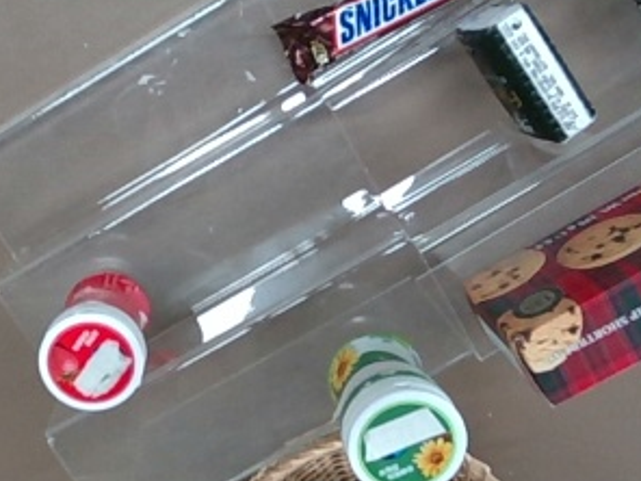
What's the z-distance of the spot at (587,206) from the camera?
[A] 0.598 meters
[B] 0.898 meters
A
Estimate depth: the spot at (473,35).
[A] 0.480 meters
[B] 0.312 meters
A
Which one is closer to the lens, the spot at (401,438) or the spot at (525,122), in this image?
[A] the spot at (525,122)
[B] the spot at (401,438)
B
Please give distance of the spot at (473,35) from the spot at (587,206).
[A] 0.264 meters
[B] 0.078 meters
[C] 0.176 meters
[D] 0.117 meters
C
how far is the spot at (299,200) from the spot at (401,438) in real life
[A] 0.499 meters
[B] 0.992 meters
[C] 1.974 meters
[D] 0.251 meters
D
